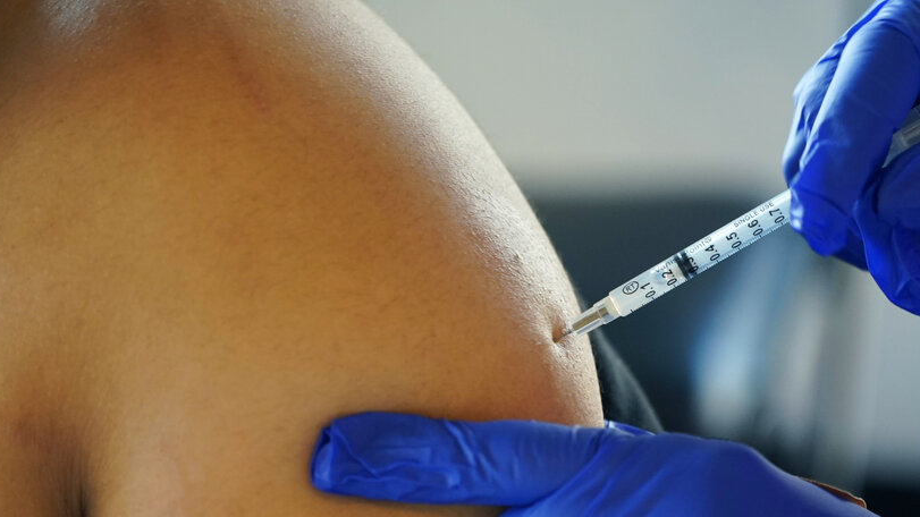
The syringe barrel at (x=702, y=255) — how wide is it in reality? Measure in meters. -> 0.006 m
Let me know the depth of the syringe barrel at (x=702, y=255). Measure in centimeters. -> About 30.3 cm.
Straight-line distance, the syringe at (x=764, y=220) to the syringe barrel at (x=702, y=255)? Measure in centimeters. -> I get 1.5 cm.
